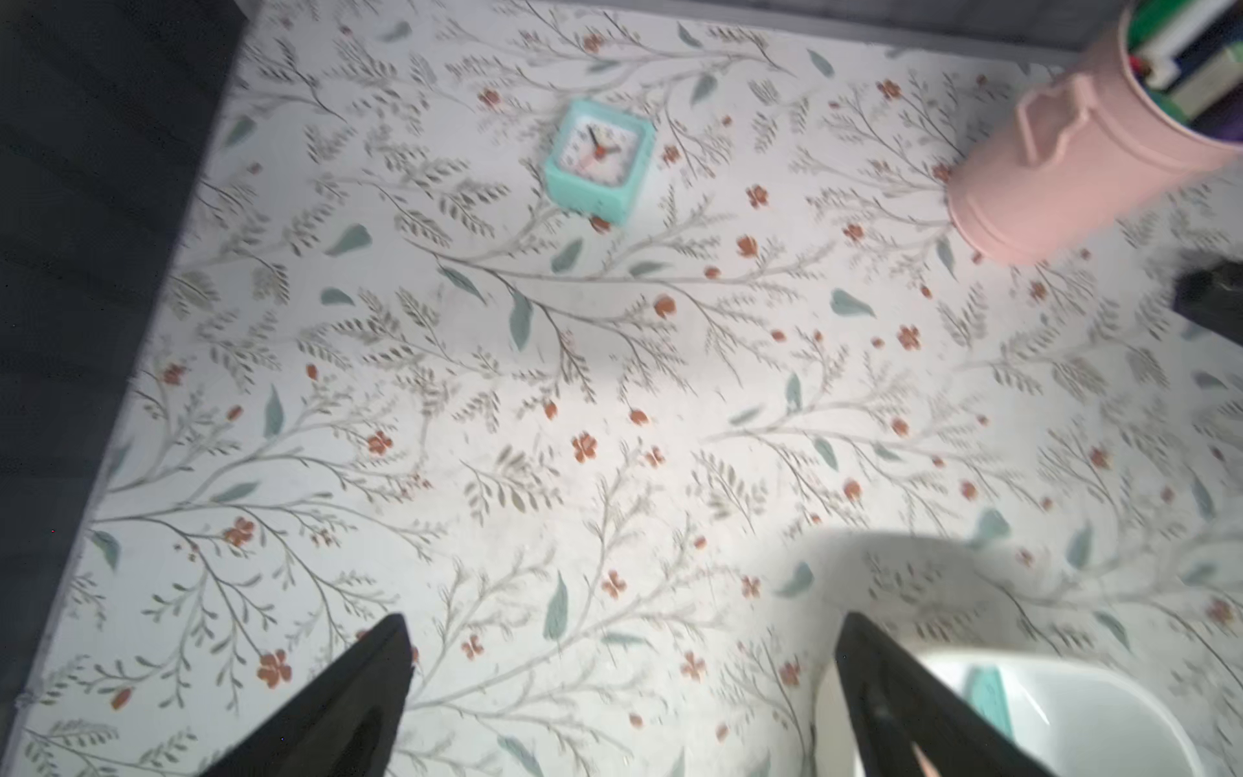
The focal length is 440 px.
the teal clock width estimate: 6.4 cm.
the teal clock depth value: 29.3 cm.
